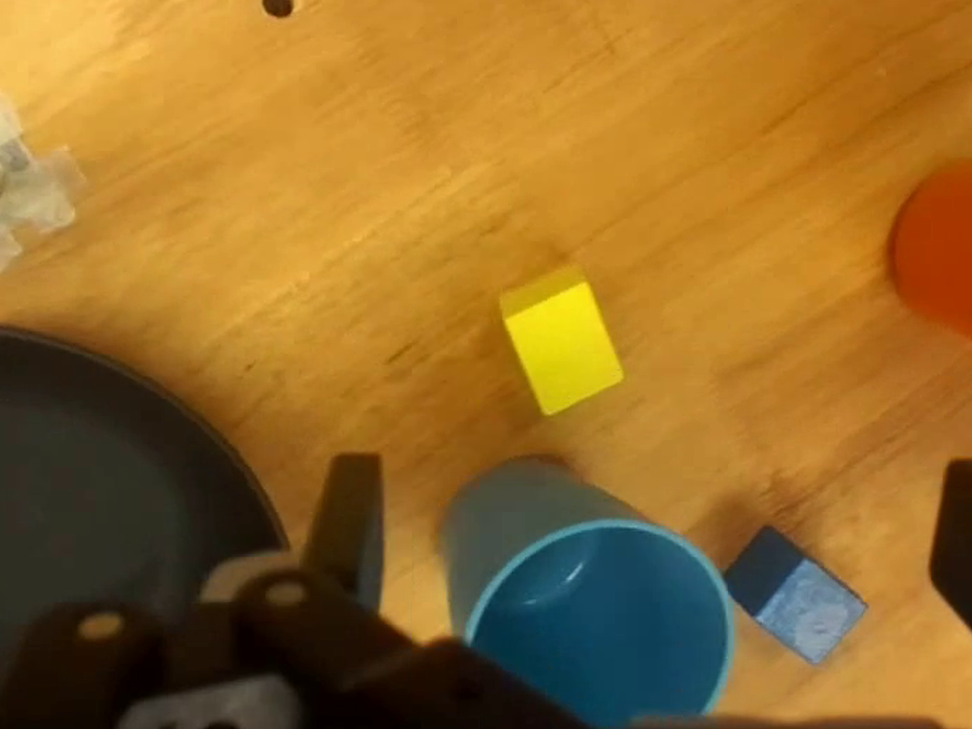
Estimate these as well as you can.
Q: If each object's y is its pixel distance from the top edge of the image, which is farther from zero, the yellow block at pixel (x=566, y=356) or the blue cup?
A: the blue cup
Q: Scanning this photo from bottom to top, which do you reach first, the yellow block at pixel (x=566, y=356) or the blue cup?
A: the blue cup
Q: A tray lid slides in from the camera's right side. Which is hidden last: the blue block at pixel (x=804, y=607) or the yellow block at pixel (x=566, y=356)?
A: the yellow block
Q: From the camera's view, can you rule out the blue cup being to the right of the blue block at pixel (x=804, y=607)?
A: yes
